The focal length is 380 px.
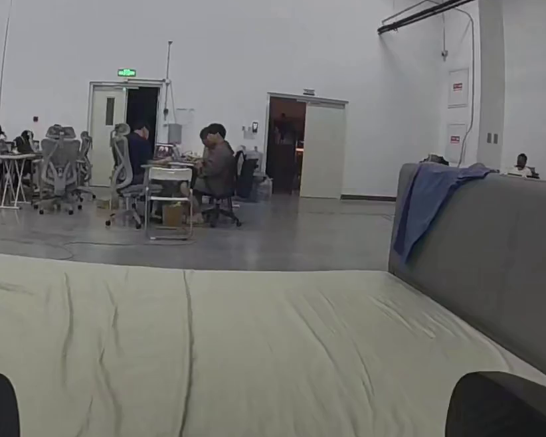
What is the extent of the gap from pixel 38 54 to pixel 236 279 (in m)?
7.254

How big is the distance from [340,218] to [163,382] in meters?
5.363

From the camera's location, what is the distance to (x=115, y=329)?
3.212ft

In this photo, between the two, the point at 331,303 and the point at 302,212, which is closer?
the point at 331,303

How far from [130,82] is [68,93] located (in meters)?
1.283

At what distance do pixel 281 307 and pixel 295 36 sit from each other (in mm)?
7129

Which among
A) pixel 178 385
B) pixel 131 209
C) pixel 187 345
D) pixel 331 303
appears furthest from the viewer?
pixel 131 209

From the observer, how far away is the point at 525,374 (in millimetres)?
857

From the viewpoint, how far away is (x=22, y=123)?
20.501 feet

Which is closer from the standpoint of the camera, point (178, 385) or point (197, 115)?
point (178, 385)

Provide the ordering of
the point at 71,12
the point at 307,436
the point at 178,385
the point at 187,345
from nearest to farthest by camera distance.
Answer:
the point at 307,436 < the point at 178,385 < the point at 187,345 < the point at 71,12

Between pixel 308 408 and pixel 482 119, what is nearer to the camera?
pixel 308 408

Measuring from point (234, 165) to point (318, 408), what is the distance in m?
4.051

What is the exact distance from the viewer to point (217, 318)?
1.142 meters

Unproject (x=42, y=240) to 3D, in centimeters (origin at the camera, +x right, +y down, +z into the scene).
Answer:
(-228.3, 25.2, 331.2)

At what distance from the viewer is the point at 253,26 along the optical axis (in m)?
6.926

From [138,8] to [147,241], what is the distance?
525.1cm

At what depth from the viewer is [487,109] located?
7.023 m

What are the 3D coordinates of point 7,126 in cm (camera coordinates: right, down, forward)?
(-529.7, -179.1, 617.3)

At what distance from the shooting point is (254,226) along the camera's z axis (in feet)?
16.210

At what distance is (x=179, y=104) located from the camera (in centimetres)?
693.4

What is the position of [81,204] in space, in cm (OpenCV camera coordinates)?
(-269.8, -17.3, 488.6)

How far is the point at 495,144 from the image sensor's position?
7.194m
